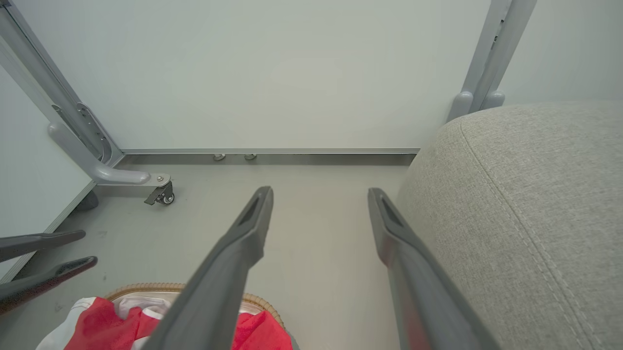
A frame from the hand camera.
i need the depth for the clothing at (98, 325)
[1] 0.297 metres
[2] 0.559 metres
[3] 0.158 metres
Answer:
[1]
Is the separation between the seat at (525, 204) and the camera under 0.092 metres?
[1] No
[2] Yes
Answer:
[1]
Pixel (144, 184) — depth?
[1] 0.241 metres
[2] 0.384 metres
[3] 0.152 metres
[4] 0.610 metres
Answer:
[4]
